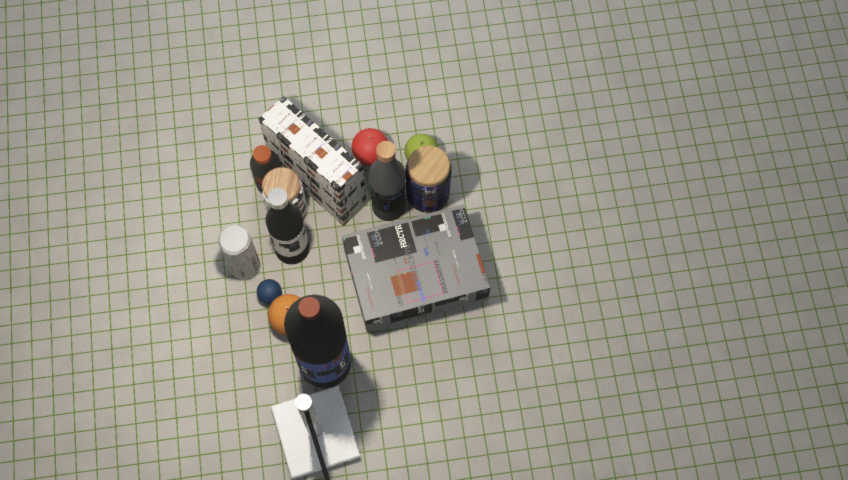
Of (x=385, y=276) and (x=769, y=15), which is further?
(x=769, y=15)

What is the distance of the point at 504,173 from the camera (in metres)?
2.027

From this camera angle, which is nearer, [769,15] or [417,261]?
[417,261]

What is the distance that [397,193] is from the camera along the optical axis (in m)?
1.889

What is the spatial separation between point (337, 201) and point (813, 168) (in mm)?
858

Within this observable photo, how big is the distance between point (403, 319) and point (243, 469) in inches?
14.11

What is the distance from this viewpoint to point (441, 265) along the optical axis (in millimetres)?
1895

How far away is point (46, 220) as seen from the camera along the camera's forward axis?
6.520 feet

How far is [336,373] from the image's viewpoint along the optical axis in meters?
1.823

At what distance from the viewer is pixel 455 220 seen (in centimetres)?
192.4

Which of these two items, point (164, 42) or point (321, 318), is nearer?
point (321, 318)

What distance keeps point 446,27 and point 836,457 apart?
1.023 metres

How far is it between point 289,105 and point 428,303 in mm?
402

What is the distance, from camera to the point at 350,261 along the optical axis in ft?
6.221

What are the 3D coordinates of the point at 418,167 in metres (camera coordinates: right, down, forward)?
(-0.009, -0.121, 1.893)

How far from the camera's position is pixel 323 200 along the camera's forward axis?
6.426 ft

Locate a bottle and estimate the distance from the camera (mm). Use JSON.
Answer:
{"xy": [318, 340], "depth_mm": 1655}

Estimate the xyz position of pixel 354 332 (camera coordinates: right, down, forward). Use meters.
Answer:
(-0.118, 0.157, 1.920)
